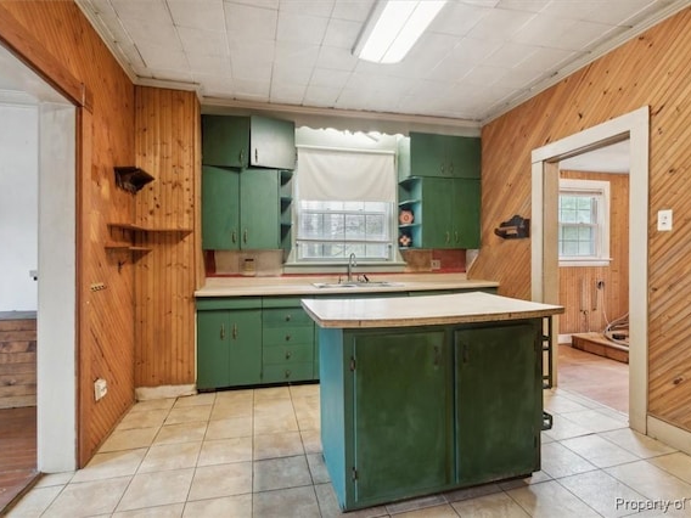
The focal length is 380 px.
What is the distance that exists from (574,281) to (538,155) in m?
2.75

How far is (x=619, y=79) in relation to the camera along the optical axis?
8.83 ft

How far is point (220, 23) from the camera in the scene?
8.44 ft

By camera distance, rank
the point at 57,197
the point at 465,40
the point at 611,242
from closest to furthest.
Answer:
the point at 57,197 → the point at 465,40 → the point at 611,242

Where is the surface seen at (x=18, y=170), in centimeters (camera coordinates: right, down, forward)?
(-299, -81, 355)

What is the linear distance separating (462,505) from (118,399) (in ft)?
8.45

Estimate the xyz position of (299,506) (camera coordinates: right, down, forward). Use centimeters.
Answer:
(-23, 126, 193)

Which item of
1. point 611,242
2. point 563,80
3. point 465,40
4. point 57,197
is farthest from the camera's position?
point 611,242

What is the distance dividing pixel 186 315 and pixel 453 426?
8.36ft

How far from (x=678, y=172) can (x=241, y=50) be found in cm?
314

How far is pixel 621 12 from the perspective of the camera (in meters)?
2.39

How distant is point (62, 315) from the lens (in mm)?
2276

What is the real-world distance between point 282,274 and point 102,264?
73.8 inches

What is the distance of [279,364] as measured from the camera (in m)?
3.67

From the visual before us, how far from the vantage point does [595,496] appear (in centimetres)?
194

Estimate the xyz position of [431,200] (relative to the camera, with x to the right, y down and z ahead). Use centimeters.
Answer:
(99, -68, 429)

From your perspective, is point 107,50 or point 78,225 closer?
point 78,225

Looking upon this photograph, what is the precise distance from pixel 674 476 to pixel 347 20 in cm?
340

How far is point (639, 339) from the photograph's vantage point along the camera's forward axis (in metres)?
2.57

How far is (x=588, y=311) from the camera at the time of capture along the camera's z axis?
540 centimetres

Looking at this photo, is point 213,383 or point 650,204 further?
point 213,383

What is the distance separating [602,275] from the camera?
550cm

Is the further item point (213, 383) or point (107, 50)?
point (213, 383)
